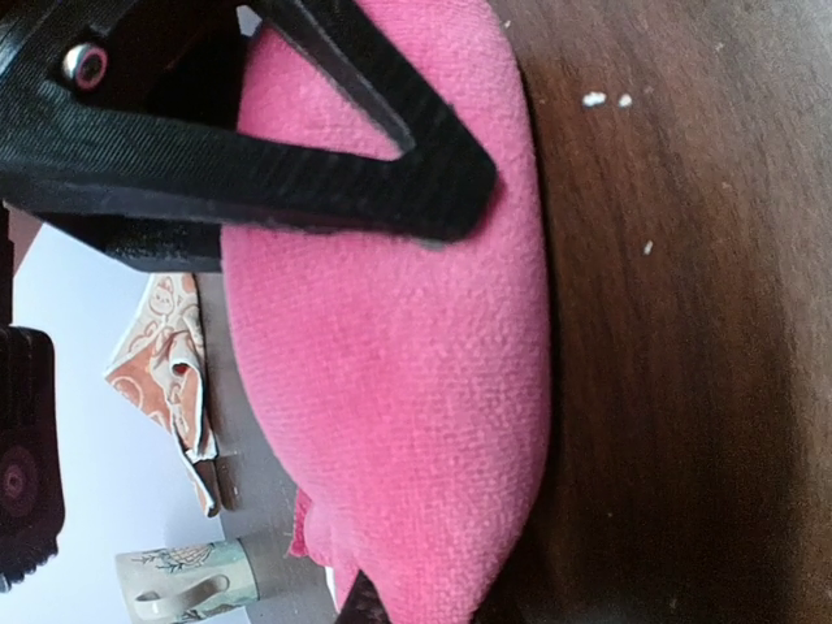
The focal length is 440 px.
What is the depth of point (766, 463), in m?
0.054
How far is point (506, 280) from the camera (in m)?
0.069
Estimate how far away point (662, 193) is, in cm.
6.7
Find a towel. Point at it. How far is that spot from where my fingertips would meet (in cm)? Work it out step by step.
Where the fingertips would meet: at (432, 551), depth: about 9.3 cm
Towel: at (394, 356), depth: about 6.3 cm
Ahead = object depth - fingertip depth = 6.3 - 9.3 = -3.0 cm
Right of the fingertips: about -0.6 cm
Down from the fingertips: about -4.8 cm
Straight-line distance = sqrt(ahead^2 + right^2 + down^2) = sqrt((-3.0)^2 + (-0.6)^2 + (-4.8)^2) = 5.7 cm
